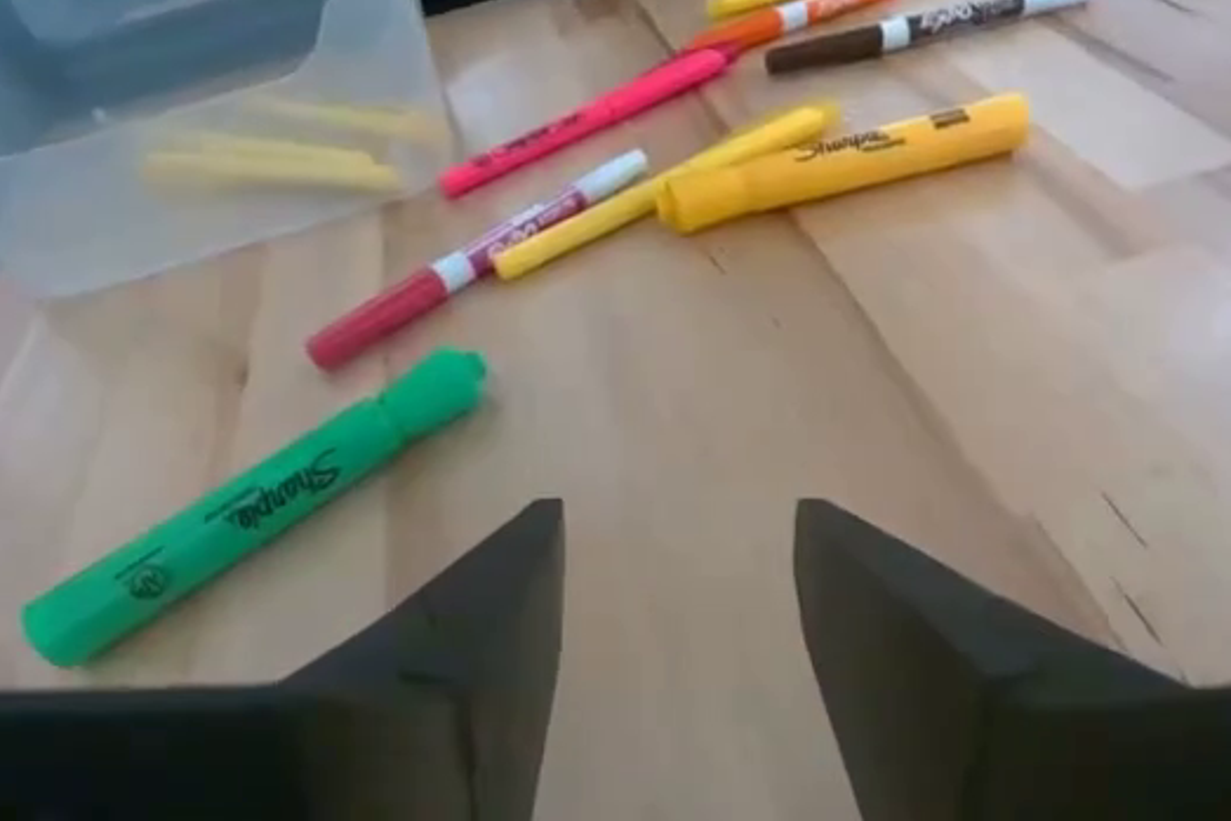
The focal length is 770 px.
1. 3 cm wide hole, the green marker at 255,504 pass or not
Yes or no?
yes
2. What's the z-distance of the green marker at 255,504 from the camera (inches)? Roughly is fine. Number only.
7
